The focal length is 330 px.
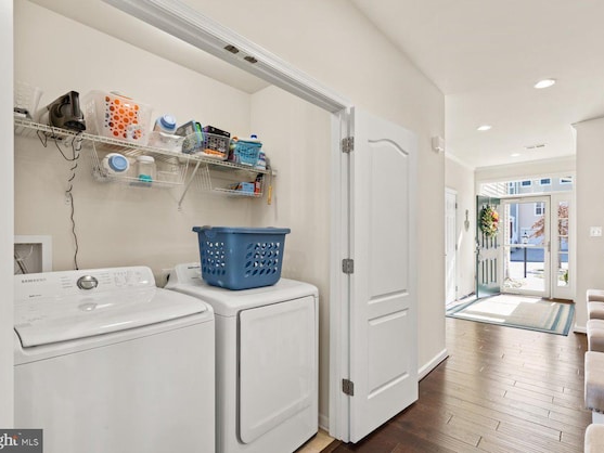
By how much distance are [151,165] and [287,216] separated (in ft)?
3.10

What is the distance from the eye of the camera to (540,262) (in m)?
6.18

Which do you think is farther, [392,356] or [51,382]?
[392,356]

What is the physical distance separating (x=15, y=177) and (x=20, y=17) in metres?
0.80

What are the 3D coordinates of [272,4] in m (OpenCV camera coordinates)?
(-0.13, -1.04, 1.58)

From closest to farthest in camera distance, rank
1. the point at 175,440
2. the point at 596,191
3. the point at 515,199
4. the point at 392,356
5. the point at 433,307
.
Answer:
1. the point at 175,440
2. the point at 392,356
3. the point at 433,307
4. the point at 596,191
5. the point at 515,199

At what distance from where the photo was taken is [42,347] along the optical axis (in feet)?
3.48

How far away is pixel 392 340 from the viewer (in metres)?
2.23

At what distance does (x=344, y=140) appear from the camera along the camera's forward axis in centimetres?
200

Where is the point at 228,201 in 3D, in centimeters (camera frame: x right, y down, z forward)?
(-57, -20, 262)

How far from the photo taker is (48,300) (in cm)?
153

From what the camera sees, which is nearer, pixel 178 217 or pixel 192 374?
pixel 192 374

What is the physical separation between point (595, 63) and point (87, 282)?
12.7 ft

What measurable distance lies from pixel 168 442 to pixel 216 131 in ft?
5.55

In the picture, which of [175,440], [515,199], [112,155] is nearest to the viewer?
[175,440]

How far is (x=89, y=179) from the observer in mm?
1953

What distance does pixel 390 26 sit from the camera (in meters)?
2.23

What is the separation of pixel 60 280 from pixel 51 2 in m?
1.41

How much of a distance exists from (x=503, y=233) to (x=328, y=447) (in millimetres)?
6306

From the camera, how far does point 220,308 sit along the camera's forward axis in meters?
1.62

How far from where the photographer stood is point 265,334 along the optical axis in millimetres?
1705

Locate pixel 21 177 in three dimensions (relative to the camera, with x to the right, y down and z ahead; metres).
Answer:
(-1.38, -0.24, 1.72)
